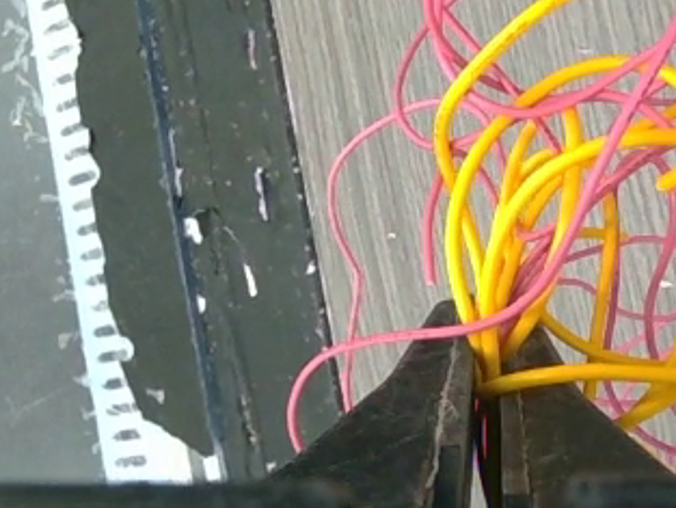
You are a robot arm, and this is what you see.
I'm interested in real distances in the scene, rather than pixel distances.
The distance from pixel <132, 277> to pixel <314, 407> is 0.100 m.
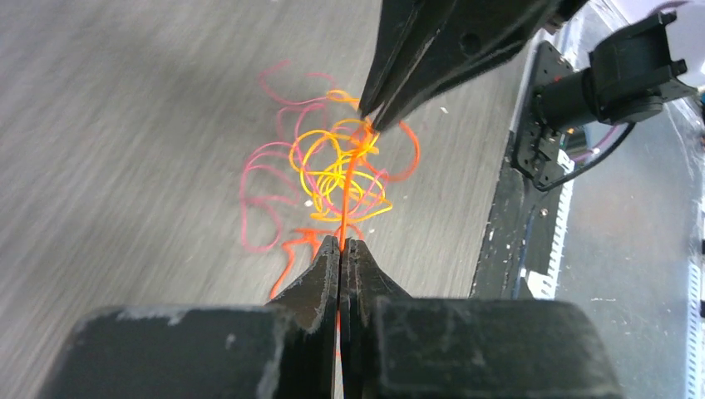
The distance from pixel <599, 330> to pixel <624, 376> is 0.078 m.
